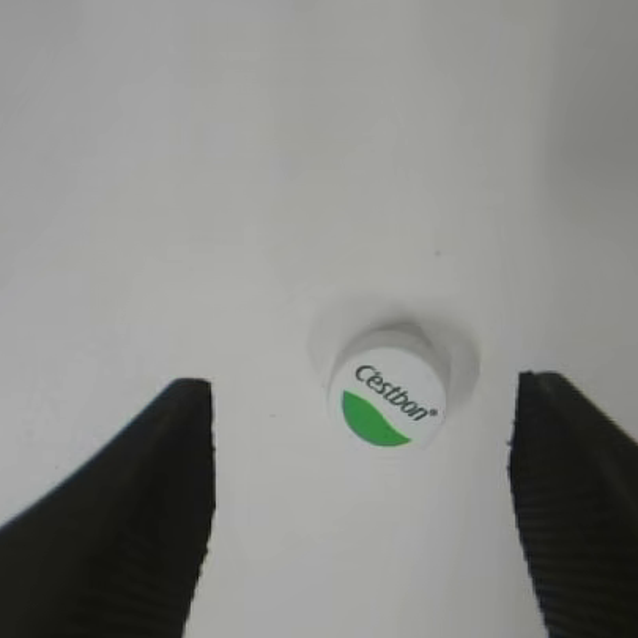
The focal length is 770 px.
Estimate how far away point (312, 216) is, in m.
0.204
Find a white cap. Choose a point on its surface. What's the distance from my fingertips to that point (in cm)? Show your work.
Where the fingertips would meet: at (366, 432), depth ≈ 12.1 cm
White cap: at (389, 378), depth ≈ 20.0 cm
Forward = object depth - fingertip depth = 20.0 - 12.1 = 7.9 cm
Right of the fingertips ≈ 0.5 cm
Down from the fingertips ≈ 0.3 cm
Distance = √(forward² + right² + down²) = √(7.9² + 0.5² + 0.3²) = 7.9 cm
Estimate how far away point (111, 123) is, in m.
0.199
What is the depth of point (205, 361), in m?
0.217
